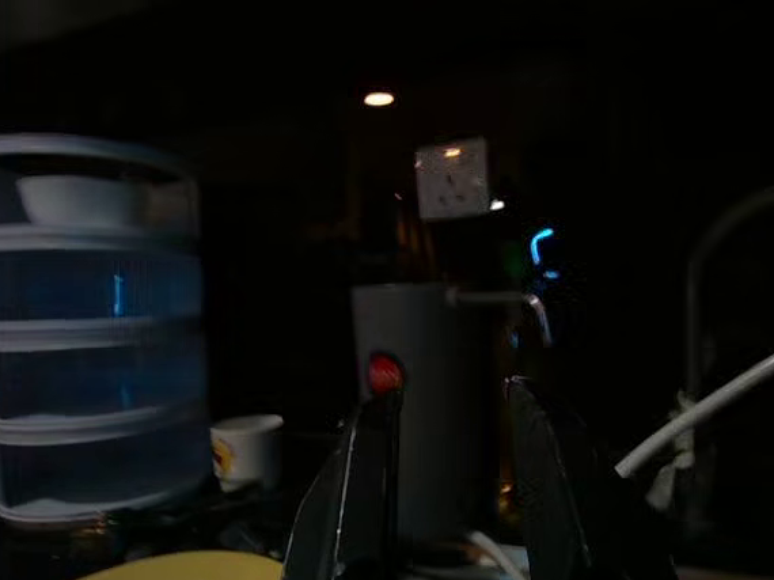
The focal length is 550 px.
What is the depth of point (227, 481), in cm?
61.4
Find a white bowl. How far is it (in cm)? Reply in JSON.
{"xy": [57, 200], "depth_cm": 60.2}
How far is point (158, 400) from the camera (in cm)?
63.9
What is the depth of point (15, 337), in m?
0.58
